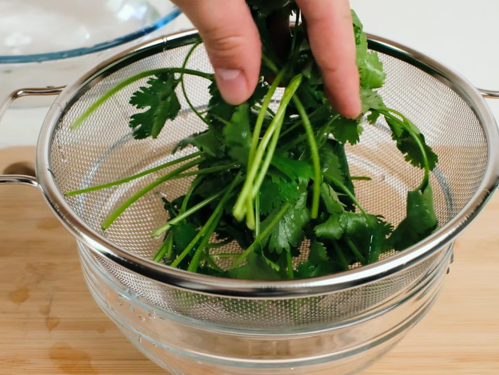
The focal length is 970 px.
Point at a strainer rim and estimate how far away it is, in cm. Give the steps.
Position in the image: (280, 284)
Edges: (43, 191), (497, 184)
Size in the image = √((497 - 43)² + (191 - 184)²) = 454 px
Actual size ≈ 19.4 cm
Depth = focal length · actual size / size in the image = 970 · 19.4 / 454 = 41.4 cm
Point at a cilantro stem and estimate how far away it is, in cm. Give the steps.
Position in the image: (272, 140)
Edges: (248, 223), (298, 74)
Size in the image = √((298 - 248)² + (223 - 74)²) = 157 px
Actual size ≈ 6.6 cm
Depth = focal length · actual size / size in the image = 970 · 6.6 / 157 = 40.8 cm
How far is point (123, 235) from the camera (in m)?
0.518
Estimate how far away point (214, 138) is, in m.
0.448
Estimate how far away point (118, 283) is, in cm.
44.5
